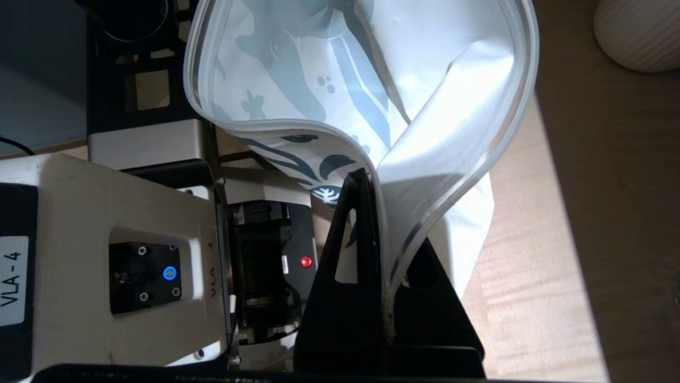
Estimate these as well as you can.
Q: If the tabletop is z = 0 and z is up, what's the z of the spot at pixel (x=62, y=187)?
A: 119 millimetres
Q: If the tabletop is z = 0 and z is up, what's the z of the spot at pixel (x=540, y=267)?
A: 0 millimetres
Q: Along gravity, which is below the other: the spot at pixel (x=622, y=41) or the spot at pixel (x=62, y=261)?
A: the spot at pixel (x=622, y=41)
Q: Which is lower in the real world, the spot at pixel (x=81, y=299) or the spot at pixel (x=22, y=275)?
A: the spot at pixel (x=81, y=299)
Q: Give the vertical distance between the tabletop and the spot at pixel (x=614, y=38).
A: 18 millimetres
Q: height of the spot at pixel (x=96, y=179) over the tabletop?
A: 92 millimetres
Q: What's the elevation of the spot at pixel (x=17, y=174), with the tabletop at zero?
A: 135 millimetres
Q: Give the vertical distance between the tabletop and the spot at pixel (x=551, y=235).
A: 0 millimetres
